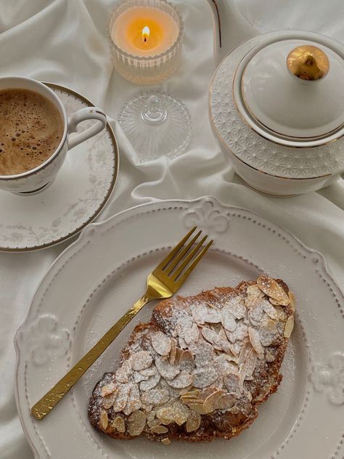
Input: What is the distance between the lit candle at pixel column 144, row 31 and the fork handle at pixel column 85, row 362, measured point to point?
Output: Roughly 26.3 centimetres in a straight line.
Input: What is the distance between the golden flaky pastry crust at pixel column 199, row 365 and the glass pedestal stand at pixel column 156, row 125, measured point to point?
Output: Roughly 20.5 centimetres in a straight line.
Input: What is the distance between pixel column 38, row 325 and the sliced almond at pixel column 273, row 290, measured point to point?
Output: Roughly 16.6 centimetres in a straight line.
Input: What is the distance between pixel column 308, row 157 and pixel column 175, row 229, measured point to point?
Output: Roughly 11.6 centimetres in a straight line.
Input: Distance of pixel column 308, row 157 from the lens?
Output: Its depth is about 57.0 centimetres.
